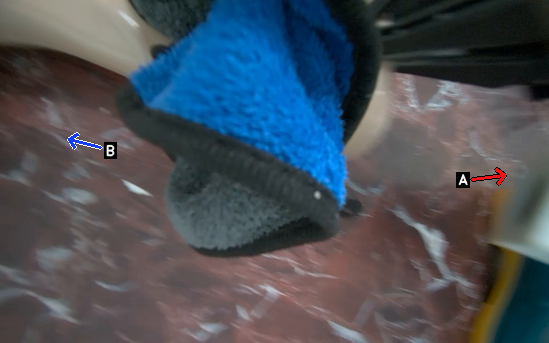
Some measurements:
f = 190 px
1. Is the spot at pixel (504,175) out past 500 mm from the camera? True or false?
false
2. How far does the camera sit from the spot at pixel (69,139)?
110 mm
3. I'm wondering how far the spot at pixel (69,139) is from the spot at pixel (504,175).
396 mm
